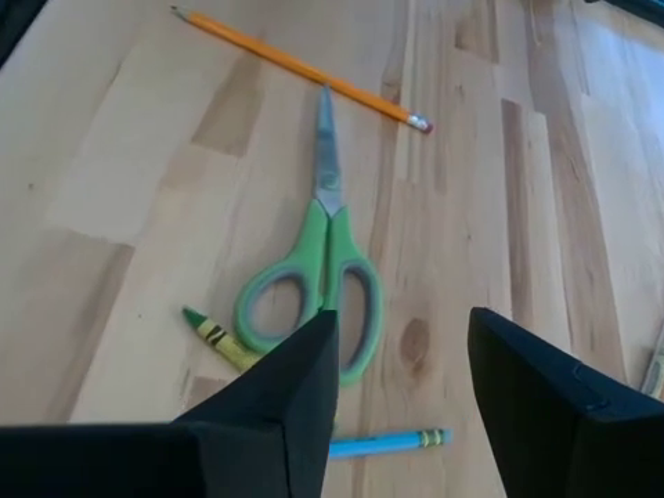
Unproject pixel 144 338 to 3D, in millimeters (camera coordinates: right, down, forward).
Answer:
(-86, 41, 212)

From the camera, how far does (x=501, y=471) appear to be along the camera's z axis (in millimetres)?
83

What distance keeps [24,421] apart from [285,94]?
8.74 inches

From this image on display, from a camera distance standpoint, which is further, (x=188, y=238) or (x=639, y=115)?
(x=639, y=115)

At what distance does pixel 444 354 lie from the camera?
0.827 ft

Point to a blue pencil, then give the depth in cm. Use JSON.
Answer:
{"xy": [386, 443], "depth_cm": 21.9}

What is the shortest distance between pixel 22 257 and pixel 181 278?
6.9cm

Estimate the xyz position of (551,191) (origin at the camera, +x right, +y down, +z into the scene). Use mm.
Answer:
(168, -44, 334)

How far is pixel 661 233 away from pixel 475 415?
0.809ft

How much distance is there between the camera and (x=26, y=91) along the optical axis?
0.24 meters

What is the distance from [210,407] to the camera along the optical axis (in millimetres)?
64

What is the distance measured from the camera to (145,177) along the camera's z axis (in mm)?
244

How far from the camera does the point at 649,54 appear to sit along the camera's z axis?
46.6cm

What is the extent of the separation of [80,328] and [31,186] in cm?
7.7

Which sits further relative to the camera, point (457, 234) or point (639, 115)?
point (639, 115)

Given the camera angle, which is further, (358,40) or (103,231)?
(358,40)

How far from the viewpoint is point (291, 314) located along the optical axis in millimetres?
236

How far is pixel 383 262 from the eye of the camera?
0.871ft
